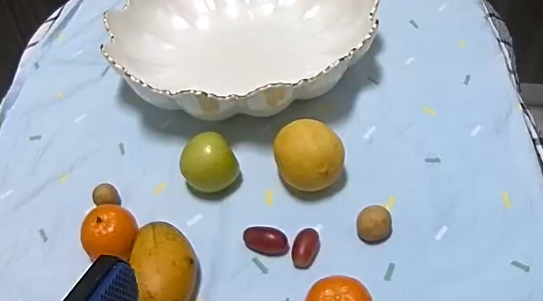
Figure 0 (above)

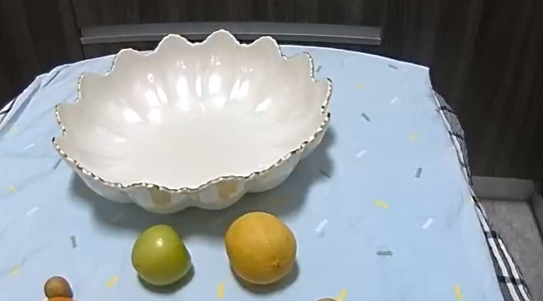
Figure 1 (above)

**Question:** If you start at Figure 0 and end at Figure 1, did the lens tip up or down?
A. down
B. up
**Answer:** B

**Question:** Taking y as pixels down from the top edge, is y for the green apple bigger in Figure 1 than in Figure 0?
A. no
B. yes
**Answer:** B

